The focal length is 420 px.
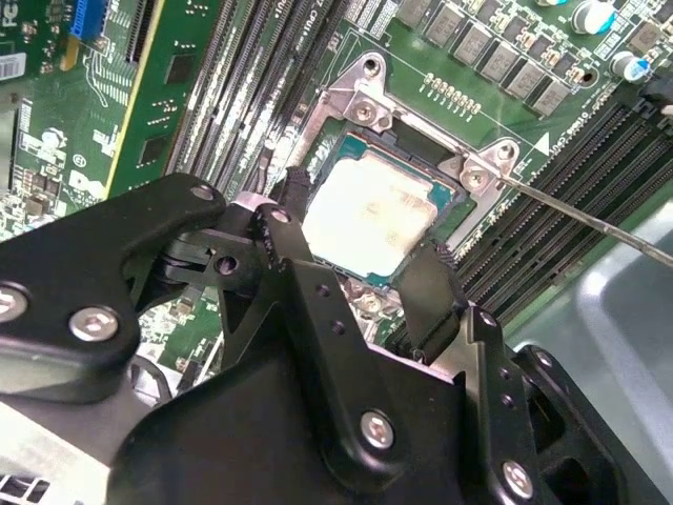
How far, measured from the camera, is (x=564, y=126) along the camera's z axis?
141mm

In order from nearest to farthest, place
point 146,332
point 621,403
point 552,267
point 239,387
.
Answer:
point 239,387 < point 621,403 < point 552,267 < point 146,332

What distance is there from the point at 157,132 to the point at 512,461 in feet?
0.44

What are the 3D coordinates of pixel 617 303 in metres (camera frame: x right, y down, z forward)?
(0.108, 0.020, 0.157)

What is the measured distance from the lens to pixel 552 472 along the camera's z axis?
0.09m

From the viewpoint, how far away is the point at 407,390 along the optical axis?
0.269 feet

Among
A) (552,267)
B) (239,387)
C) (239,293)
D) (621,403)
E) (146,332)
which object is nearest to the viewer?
(239,387)

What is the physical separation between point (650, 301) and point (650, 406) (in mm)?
38

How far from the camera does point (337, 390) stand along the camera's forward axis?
0.06 metres

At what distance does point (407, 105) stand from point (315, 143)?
0.113 ft

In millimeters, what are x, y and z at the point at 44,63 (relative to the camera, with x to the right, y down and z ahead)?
(-88, -57, 125)

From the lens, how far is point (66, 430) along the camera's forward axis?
5.4cm

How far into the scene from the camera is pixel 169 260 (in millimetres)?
98

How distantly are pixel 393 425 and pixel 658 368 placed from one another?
0.389 ft

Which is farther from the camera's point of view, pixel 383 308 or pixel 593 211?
pixel 383 308

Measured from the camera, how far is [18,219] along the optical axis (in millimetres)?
184

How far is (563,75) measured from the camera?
0.433ft

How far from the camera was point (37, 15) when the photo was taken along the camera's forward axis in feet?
0.37

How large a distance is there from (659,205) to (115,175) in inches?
7.58

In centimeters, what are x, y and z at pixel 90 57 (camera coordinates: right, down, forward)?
(-8.4, -6.7, 14.3)

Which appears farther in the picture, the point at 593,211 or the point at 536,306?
the point at 536,306

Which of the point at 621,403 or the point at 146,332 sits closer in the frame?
the point at 621,403

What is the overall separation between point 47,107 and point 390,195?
132 millimetres
